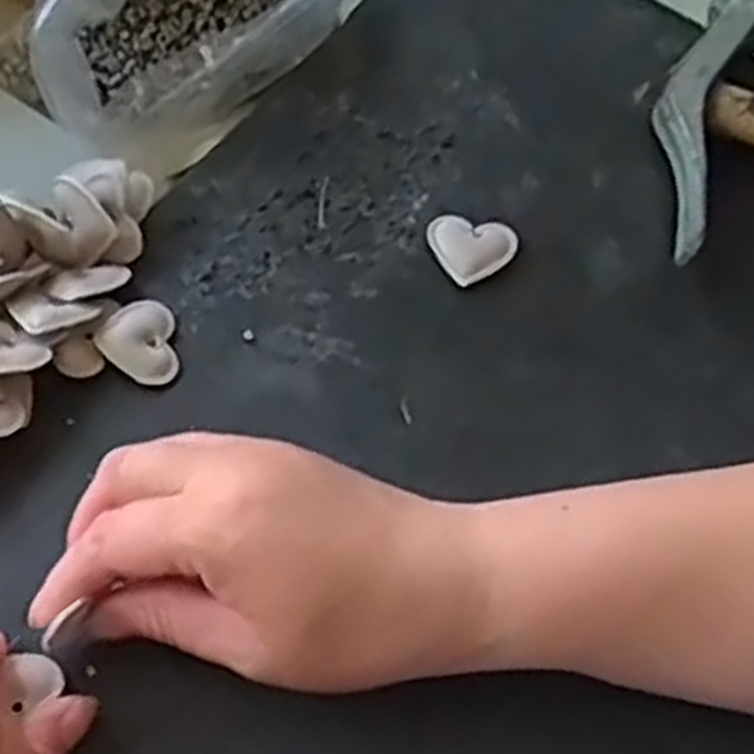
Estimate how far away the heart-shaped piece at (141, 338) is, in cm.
40.8
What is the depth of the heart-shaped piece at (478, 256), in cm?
43.4
